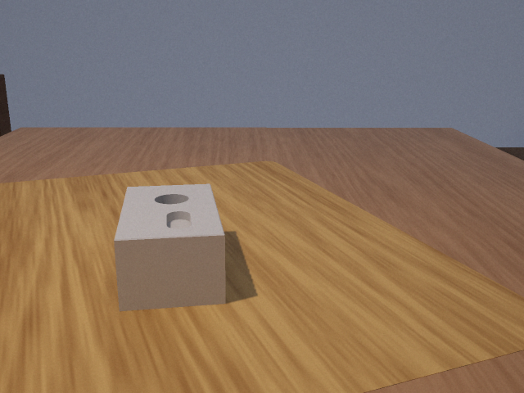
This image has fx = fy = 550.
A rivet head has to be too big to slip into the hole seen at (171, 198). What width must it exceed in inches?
0.7
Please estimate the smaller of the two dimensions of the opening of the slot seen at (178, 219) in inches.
0.4
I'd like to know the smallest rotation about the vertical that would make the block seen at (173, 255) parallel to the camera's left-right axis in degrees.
81
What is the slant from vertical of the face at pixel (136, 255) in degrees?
0
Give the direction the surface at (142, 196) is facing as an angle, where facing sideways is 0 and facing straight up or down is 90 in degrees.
90
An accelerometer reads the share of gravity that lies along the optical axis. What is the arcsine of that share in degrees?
17
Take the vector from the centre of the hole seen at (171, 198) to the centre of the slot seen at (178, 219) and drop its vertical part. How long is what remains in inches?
1.3
